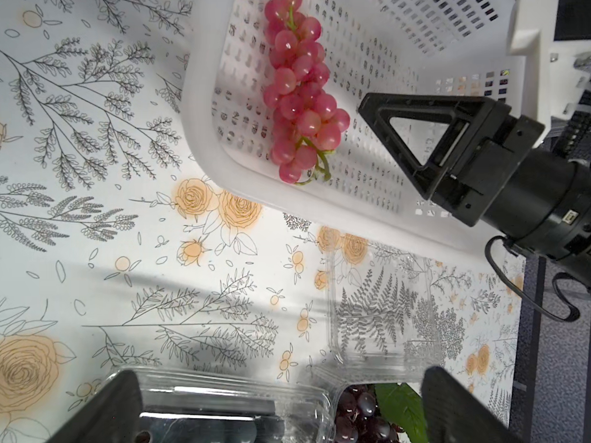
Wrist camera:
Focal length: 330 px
**Question:** Suppose the image were accidentally flipped top-to-bottom. On which side of centre would the green leaf located at column 399, row 399 then be, right or left?
**Answer:** Right

**Question:** Which side should I shove the green leaf located at column 399, row 399 from, right or left, so it slides out of the frame across the more distant side edge?
**Answer:** Right

